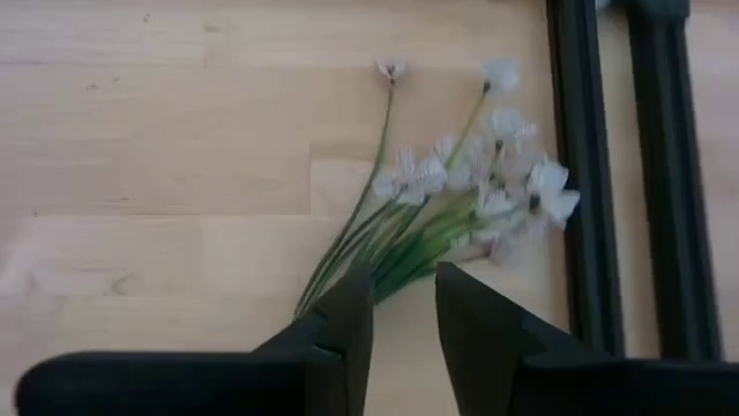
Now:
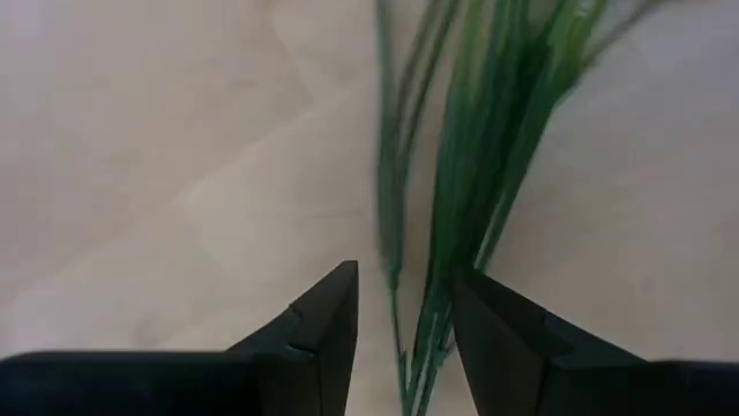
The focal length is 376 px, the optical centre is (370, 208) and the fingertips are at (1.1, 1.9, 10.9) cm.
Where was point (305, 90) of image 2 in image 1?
[307, 206]
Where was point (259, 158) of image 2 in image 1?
[260, 224]
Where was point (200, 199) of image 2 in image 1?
[215, 226]
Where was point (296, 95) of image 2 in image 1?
[300, 205]
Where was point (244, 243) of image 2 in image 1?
[226, 263]
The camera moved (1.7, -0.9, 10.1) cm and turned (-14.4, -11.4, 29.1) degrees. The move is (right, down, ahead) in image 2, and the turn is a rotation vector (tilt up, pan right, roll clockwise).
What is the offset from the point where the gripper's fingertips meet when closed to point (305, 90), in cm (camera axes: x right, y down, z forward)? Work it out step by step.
Match in image 1: (307, 206)
Lens distortion: small
Without the rotation = (307, 206) rotated by (14.4, 11.4, -29.1) degrees = (362, 127)
Disparity in x = 362 - 305 = 57 px
Pixels from centre = 362 - 370 = -8 px
Depth = (focal length × move right - pixels from centre × move ahead) / disparity = (376 × 1.7 - (-8) × 10.1) / 57 = (639.2 - (-80.8)) / 57 = 720 / 57 = 12.6 cm
Right of the camera = (x - centre x) × depth / focal length = (305 - 370) × 12.6 / 376 = -2.2 cm
Down from the camera = (y - centre y) × depth / focal length = (90 - 208) × 12.6 / 376 = -4.0 cm
Offset = (right, down, depth) - fingertips = (-2.2, -4.0, 12.6) - (1.1, 1.9, 10.9) = (-3.3, -5.9, 1.7) cm
Between the fingers? no
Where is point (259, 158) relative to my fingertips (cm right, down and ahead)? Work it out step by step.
Match in image 1: (260, 224)
Lens distortion: small
Without the rotation = (260, 224) rotated by (14.4, 11.4, -29.1) degrees = (332, 165)
Disparity in x = 332 - 259 = 73 px
Pixels from centre = 332 - 370 = -38 px
Depth = (focal length × move right - pixels from centre × move ahead) / disparity = (376 × 1.7 - (-38) × 10.1) / 73 = (639.2 - (-383.8)) / 73 = 1023 / 73 = 14.0 cm
Right of the camera = (x - centre x) × depth / focal length = (259 - 370) × 14.0 / 376 = -4.1 cm
Down from the camera = (y - centre y) × depth / focal length = (158 - 208) × 14.0 / 376 = -1.9 cm
Offset = (right, down, depth) - fingertips = (-4.1, -1.9, 14.0) - (1.1, 1.9, 10.9) = (-5.2, -3.8, 3.1) cm
Between the fingers? no
